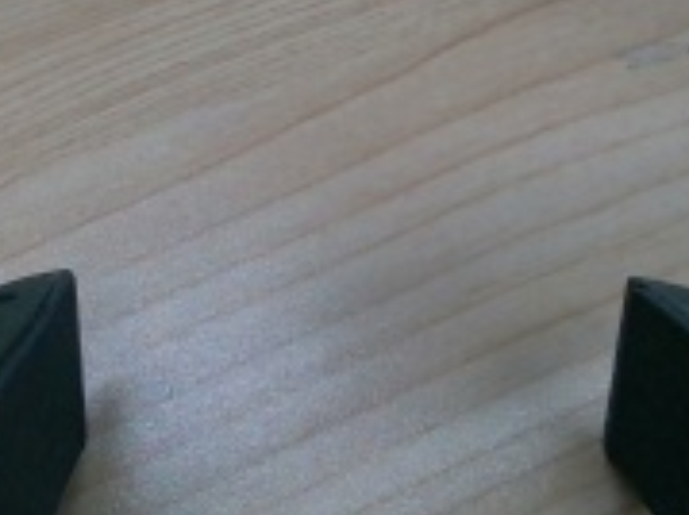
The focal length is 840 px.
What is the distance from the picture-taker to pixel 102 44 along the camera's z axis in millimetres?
138

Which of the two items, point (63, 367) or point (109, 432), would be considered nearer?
point (63, 367)

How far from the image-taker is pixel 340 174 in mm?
129

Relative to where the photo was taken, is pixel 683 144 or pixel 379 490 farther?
pixel 683 144

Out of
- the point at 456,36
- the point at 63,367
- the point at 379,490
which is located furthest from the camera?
the point at 456,36

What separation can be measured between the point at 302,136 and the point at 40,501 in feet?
0.238

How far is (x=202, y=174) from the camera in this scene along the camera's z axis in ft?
0.415

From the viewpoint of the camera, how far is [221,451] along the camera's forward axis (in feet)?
0.345

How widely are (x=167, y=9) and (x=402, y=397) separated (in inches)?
3.13

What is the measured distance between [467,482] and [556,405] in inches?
0.65

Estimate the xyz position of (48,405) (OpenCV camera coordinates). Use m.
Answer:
(-0.029, 0.015, 0.080)

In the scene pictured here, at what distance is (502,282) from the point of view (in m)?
0.121

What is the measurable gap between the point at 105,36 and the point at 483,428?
3.49 inches

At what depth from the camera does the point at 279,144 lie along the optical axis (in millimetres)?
131

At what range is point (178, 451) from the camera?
0.104 metres

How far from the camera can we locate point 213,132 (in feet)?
0.430

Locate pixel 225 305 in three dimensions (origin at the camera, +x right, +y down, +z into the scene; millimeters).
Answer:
(-17, 7, 116)

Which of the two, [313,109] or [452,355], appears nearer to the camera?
[452,355]

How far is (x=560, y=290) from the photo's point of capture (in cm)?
12.1

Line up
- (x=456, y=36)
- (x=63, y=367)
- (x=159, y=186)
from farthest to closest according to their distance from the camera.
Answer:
(x=456, y=36)
(x=159, y=186)
(x=63, y=367)

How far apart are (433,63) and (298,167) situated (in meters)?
0.031

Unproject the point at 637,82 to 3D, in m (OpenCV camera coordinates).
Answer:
(0.048, -0.029, 0.143)
